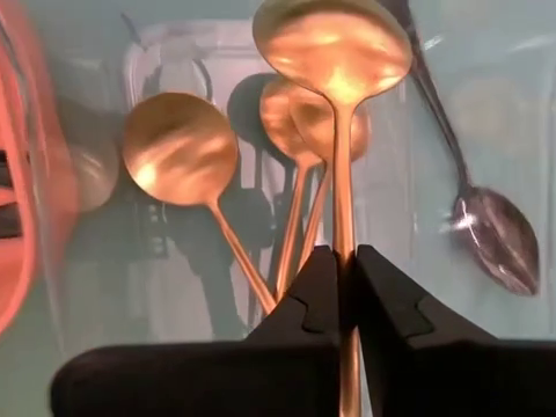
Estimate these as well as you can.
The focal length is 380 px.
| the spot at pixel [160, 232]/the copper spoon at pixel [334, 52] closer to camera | The copper spoon at pixel [334, 52]. |
